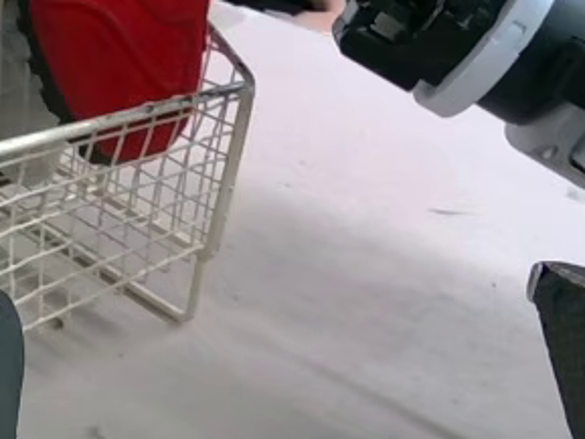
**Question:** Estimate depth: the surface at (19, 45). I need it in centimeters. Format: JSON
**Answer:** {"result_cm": 28.9}

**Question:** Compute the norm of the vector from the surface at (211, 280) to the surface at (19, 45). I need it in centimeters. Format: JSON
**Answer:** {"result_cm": 13.3}

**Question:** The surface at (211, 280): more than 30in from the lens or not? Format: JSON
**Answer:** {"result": false}

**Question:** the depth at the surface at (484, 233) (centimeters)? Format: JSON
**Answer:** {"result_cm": 46.5}

